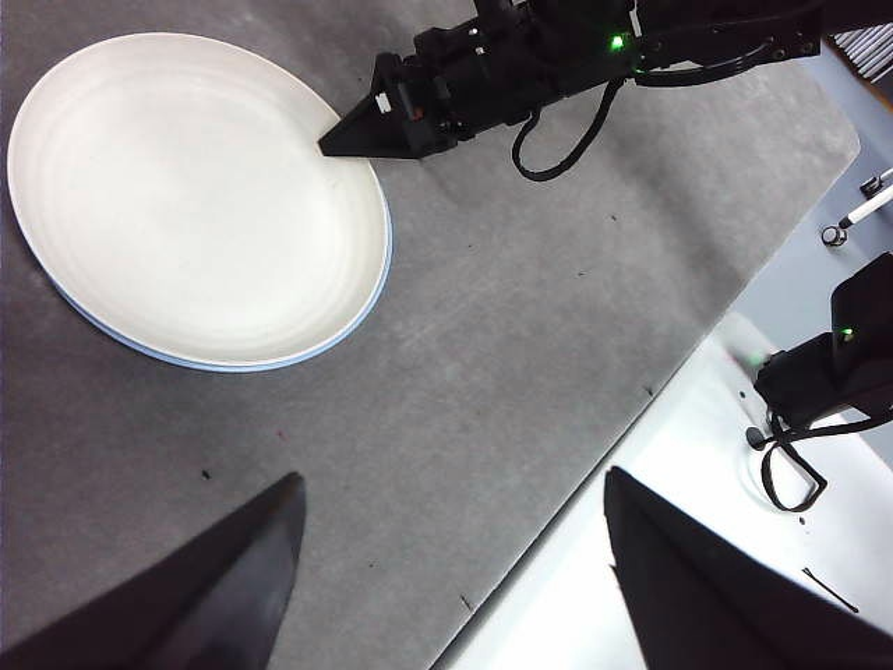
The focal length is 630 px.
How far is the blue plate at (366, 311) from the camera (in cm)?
36.4
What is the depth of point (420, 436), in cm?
39.6
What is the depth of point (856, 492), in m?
0.551
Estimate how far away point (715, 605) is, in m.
0.078
